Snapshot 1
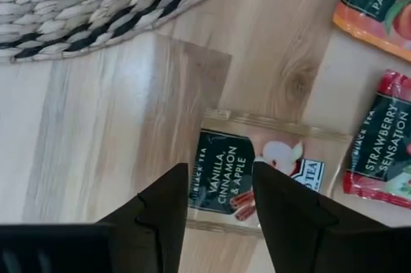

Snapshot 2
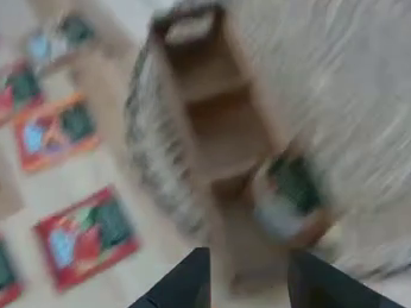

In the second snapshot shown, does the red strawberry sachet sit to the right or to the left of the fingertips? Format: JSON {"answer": "left"}
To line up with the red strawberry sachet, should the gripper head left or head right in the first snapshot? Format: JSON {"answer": "right"}
